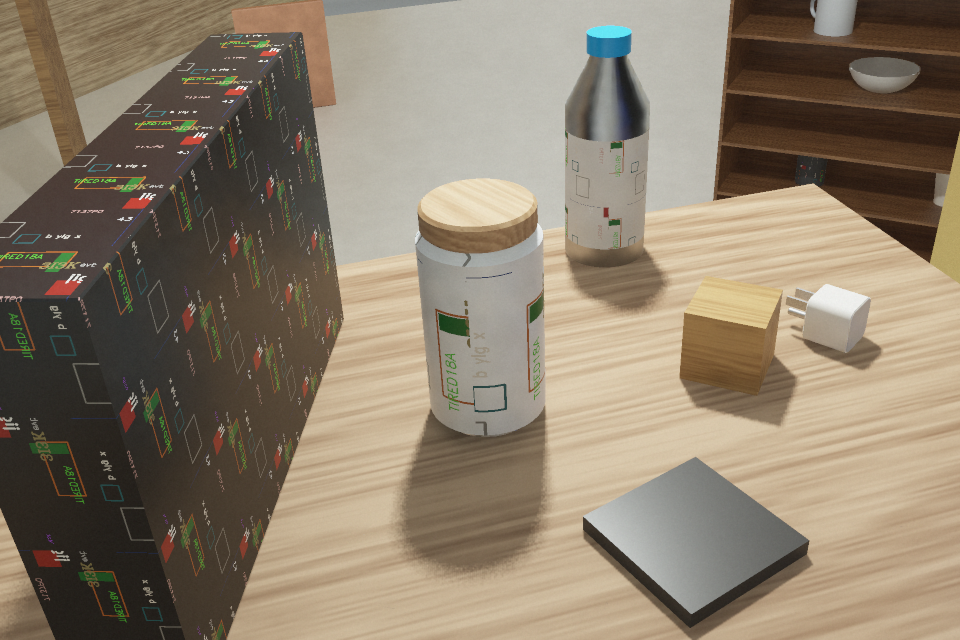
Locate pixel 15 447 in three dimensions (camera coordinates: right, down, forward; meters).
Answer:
(-0.162, 0.045, 0.336)

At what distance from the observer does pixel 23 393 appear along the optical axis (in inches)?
12.70

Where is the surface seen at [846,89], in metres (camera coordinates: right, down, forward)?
(0.890, -0.559, 2.334)

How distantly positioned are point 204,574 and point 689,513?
9.03 inches

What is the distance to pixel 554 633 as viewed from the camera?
426mm

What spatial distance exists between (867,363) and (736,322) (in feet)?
0.336

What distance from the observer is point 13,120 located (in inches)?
144.34

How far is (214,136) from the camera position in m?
0.418

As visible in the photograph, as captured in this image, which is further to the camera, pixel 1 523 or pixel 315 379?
pixel 315 379

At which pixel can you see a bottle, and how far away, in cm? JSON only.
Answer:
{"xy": [606, 154], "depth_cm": 65.8}

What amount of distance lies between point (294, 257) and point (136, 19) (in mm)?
4006

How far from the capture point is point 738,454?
52.2cm

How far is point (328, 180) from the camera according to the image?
3.070 metres

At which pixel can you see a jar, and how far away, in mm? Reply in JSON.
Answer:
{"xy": [482, 305], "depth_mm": 492}

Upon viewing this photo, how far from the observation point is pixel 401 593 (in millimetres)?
450

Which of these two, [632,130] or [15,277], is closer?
[15,277]

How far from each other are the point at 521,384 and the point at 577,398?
0.059 m

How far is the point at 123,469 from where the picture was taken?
1.108ft

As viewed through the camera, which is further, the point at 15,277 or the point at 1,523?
the point at 1,523
